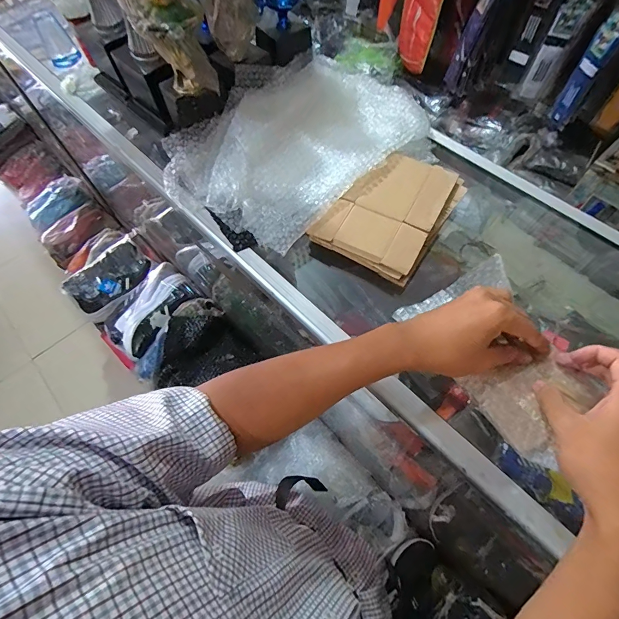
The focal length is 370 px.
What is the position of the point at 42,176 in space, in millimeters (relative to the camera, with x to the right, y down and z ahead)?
(-1461, -728, 2061)

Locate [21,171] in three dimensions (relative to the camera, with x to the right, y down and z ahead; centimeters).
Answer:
(-154.5, -74.1, 202.4)

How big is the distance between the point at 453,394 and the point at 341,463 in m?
0.507

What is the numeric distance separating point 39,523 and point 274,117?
0.639 meters

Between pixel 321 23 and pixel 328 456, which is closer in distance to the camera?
pixel 328 456

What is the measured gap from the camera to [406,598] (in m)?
1.010

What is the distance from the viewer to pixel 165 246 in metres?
1.420

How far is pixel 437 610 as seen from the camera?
942 millimetres

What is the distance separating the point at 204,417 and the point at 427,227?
1.278 ft

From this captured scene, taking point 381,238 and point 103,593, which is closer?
point 103,593

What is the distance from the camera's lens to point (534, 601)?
0.320m

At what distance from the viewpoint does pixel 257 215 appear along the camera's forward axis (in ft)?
1.882

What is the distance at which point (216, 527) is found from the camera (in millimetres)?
300

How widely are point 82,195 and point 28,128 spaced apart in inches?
25.62

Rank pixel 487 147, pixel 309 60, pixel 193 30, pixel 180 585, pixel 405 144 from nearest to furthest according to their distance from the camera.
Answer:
pixel 180 585
pixel 193 30
pixel 405 144
pixel 309 60
pixel 487 147

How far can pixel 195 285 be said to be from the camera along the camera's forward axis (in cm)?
119.8

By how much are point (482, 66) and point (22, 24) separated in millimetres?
1805

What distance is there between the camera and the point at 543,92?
1625 mm

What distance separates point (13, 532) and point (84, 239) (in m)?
1.773

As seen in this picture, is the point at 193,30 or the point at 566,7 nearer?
the point at 193,30

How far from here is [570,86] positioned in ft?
4.800

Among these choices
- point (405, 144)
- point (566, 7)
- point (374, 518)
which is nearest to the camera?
point (405, 144)

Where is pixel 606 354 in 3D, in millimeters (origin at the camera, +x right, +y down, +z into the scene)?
(272, 41, 339)
